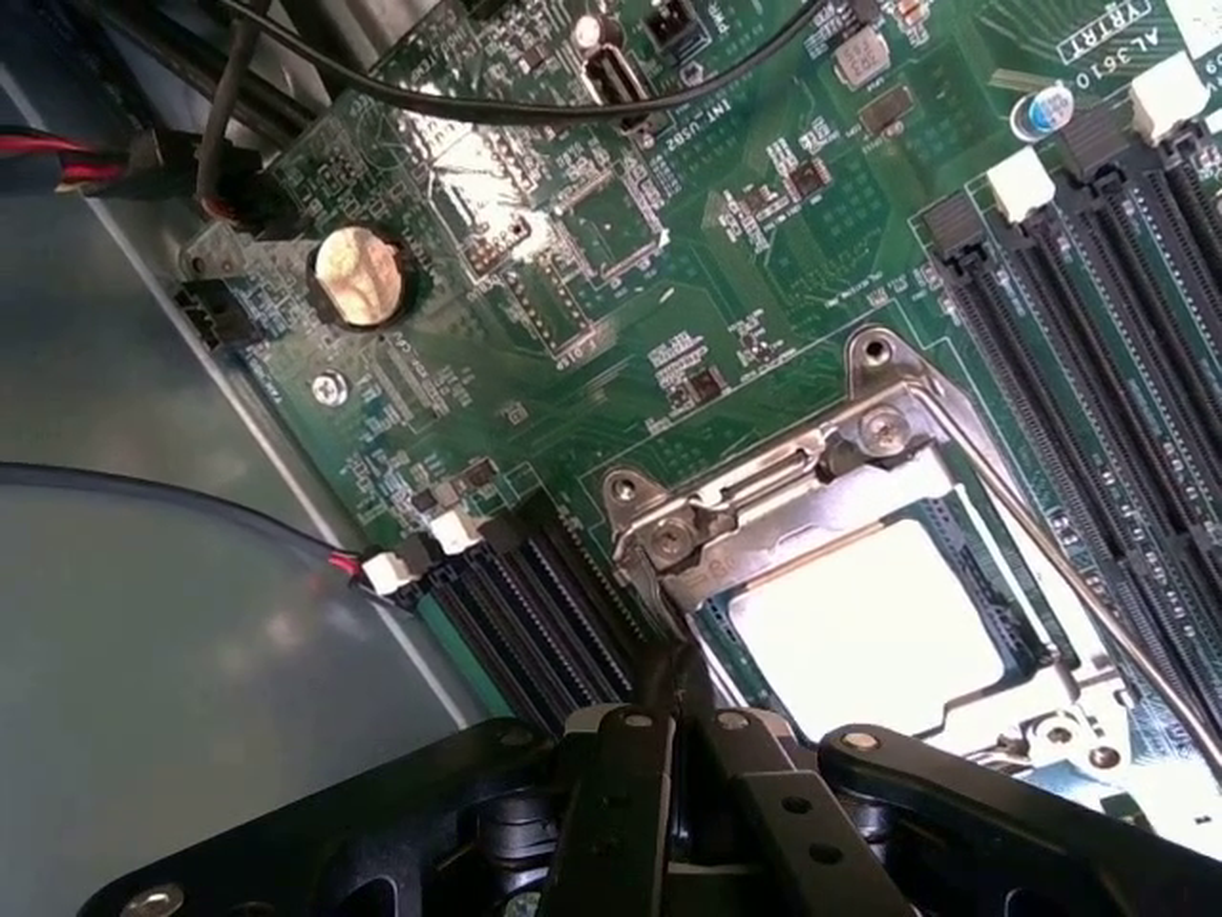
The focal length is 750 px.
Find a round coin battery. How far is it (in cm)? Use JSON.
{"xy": [359, 274], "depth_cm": 15.3}
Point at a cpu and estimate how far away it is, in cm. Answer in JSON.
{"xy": [869, 616], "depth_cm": 14.5}
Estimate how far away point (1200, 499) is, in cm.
12.8
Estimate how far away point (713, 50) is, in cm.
12.8
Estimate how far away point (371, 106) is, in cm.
14.7
